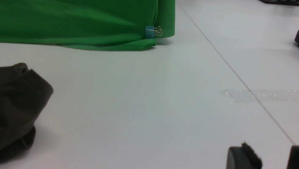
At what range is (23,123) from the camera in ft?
1.07

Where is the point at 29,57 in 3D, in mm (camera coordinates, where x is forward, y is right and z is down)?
(586, -245, -55)

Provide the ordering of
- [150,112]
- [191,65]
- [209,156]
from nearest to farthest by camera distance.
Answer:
[209,156] → [150,112] → [191,65]

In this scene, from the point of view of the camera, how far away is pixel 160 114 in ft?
1.45

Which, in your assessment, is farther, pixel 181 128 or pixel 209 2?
pixel 209 2

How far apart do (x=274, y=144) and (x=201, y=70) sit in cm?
24.5

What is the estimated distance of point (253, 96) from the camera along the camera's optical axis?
51.1 centimetres

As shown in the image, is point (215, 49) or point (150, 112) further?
point (215, 49)

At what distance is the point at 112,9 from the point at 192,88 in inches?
10.70

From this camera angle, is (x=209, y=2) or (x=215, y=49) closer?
(x=215, y=49)

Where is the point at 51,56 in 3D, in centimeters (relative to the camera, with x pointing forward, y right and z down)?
(59.9, -20.6, -5.9)

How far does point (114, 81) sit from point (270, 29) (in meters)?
0.62

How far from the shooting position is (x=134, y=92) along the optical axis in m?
0.50

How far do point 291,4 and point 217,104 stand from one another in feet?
3.43

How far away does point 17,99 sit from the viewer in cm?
32.1

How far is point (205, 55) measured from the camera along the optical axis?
664mm

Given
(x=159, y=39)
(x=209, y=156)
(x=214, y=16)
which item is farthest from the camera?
(x=214, y=16)

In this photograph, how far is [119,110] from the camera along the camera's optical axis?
445mm

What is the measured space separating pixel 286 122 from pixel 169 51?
32.3 cm

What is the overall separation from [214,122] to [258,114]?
3.43 inches

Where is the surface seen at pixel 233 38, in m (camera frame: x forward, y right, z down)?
(0.787, 0.245, -0.134)

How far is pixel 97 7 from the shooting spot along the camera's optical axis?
0.64 m

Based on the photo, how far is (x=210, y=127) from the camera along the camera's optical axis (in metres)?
0.42
